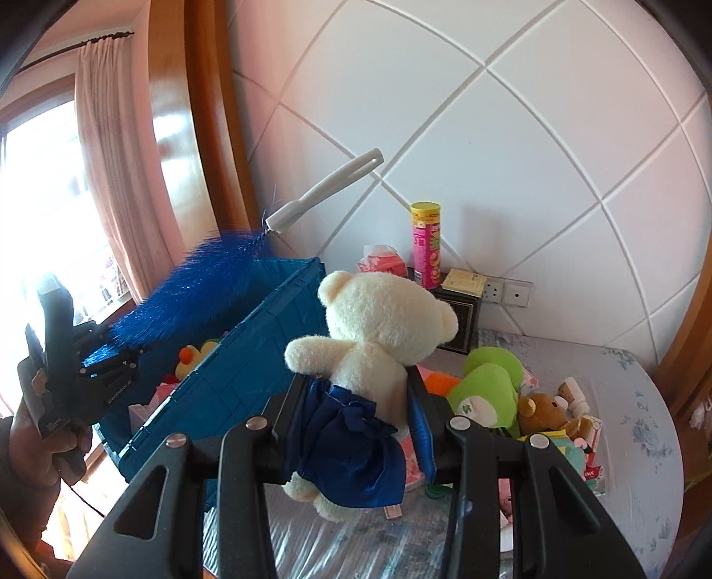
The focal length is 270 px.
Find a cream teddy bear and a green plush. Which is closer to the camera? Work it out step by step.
Cream teddy bear: pixel (384, 322), depth ≈ 10.6 cm
Green plush: pixel (485, 397), depth ≈ 40.5 cm
Comparison: 10.6 < 40.5
Closer to the camera: cream teddy bear
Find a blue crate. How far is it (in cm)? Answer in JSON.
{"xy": [280, 308], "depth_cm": 48.9}
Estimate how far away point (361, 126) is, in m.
0.621
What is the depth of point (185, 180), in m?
0.783
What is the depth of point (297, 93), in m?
0.619
